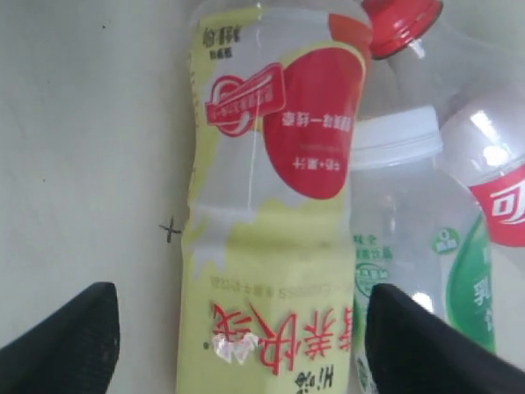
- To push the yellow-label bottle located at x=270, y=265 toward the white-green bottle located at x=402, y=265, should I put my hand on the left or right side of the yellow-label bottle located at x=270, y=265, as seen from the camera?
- left
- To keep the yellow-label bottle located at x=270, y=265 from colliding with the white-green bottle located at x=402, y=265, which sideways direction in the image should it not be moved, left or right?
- right
